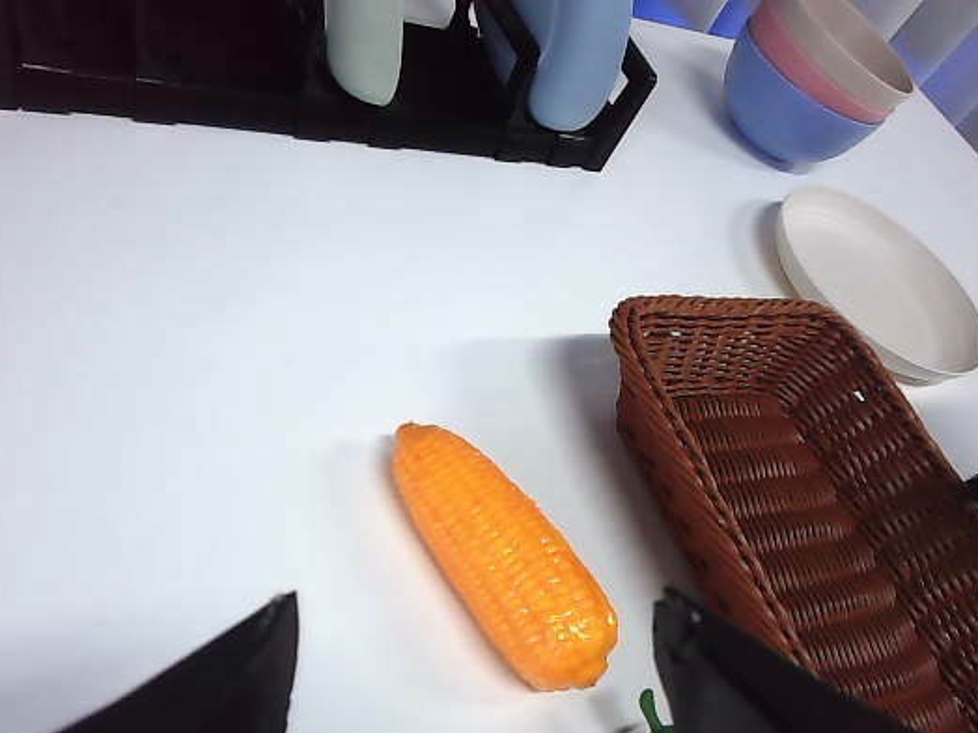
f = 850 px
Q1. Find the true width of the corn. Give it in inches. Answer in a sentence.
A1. My estimate is 1.9 in.

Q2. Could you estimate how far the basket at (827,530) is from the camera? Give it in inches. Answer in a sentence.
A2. I'd say 18.9 in.

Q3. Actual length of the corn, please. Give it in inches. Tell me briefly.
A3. Roughly 5.5 in at its longest.

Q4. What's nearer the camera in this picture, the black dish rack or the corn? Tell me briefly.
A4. The corn.

